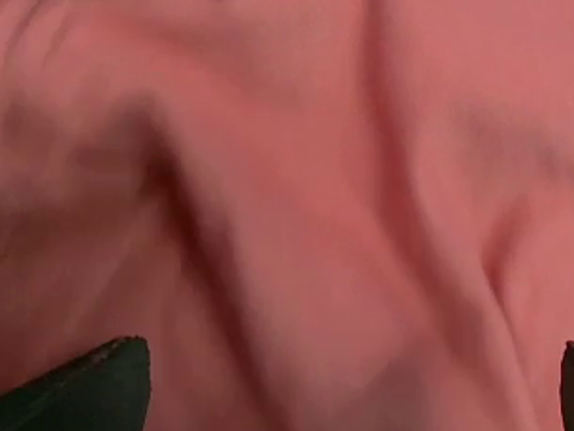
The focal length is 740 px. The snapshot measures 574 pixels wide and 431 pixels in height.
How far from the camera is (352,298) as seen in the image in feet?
0.629

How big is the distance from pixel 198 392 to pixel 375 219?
0.065m

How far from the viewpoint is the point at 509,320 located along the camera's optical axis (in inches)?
8.74

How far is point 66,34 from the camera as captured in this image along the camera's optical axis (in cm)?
17.5

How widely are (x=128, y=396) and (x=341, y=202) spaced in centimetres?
8.1

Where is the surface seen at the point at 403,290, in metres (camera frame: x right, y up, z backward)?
(0.032, -0.020, -0.198)

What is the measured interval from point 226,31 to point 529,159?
97 mm

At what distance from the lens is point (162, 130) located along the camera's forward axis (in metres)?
0.175

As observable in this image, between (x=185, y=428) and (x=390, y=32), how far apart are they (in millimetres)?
113

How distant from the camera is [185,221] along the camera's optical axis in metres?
0.182

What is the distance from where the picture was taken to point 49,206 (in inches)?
6.66

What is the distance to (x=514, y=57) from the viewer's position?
214 millimetres

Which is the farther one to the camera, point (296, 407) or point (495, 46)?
point (495, 46)

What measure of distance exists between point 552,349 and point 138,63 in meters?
0.153

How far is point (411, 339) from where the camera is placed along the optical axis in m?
0.195

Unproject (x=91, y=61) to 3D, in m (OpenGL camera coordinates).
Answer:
(-0.043, 0.034, -0.173)

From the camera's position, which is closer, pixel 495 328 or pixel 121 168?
pixel 121 168

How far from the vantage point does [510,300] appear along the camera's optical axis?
0.223 metres

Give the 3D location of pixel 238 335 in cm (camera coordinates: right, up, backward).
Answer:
(-1.2, -3.0, -18.2)

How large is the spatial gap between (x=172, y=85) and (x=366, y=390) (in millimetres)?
89

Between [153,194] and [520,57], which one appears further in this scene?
[520,57]
